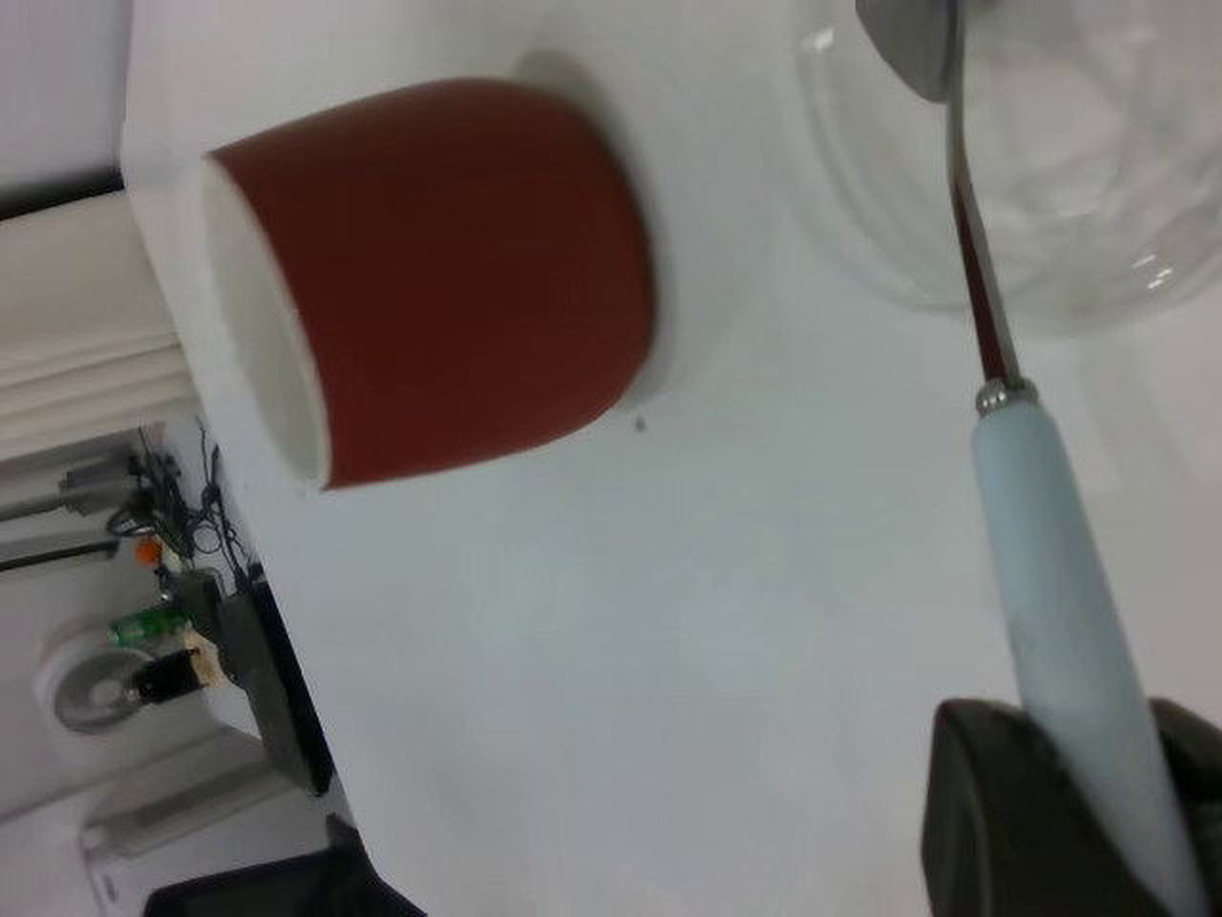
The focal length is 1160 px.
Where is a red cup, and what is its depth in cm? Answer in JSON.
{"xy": [430, 249], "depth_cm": 24.9}
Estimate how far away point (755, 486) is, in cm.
27.4
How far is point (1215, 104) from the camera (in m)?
0.150
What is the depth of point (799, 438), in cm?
25.3
